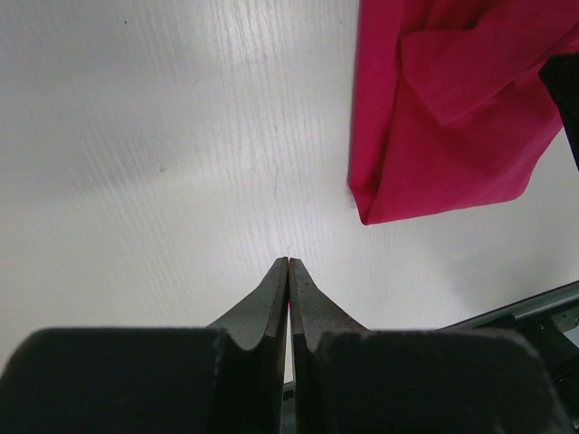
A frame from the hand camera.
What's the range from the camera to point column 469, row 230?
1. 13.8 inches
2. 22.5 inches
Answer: 1
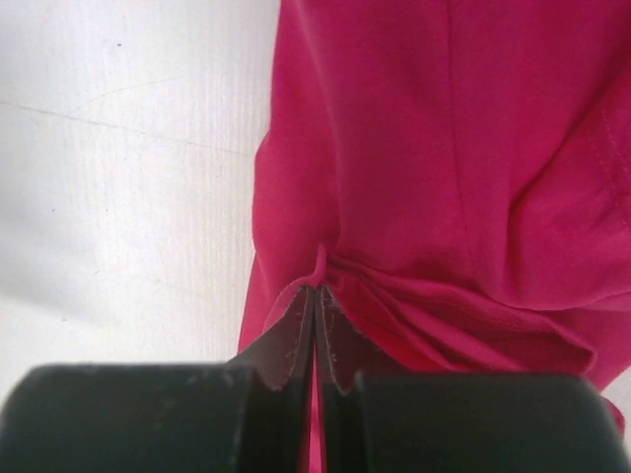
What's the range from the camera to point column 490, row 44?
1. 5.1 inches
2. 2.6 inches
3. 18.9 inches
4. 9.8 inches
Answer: 1
